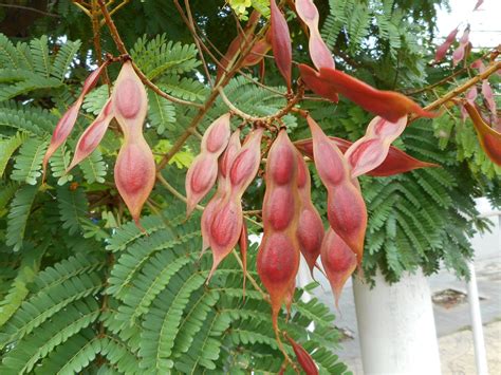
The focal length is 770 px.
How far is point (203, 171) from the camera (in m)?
0.420
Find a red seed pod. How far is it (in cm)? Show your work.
Pixel: (280, 223)
Opposite edges: (276, 331), (282, 130)
Size in the image = √((282 − 276)² + (331 − 130)²) = 201 px
Actual size ≈ 9.8 cm
Depth = focal length × actual size / size in the image = 770 × 9.8 / 201 = 37.5 cm
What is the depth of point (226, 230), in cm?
38.2
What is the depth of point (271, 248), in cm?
37.1
